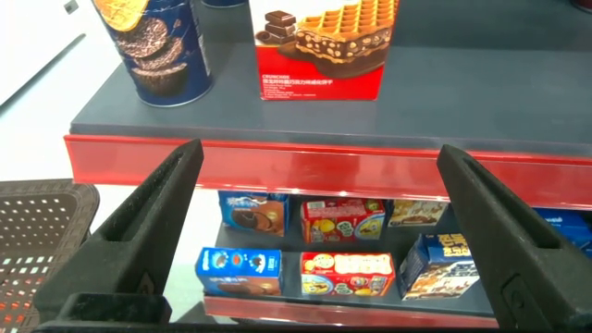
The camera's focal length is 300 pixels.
Input: nearer the camera? pixel column 510, row 57 or pixel column 293, row 126
Output: pixel column 293, row 126
Input: the depth at the shelf at column 462, row 117?
Output: approximately 0.234 meters
Input: Looking at this photo, what's the depth of pixel column 470, row 271?
Output: approximately 0.437 meters
Input: Need the farther of pixel column 112, row 283 and pixel column 330, row 67 from the camera.
Output: pixel column 330, row 67
Input: Work out which of pixel column 454, row 94 and pixel column 271, row 238 is closer to the camera.
Output: pixel column 454, row 94
Input: Measure the shelf at column 462, row 117 to pixel column 271, row 238, straight line.
Output: approximately 0.445 meters
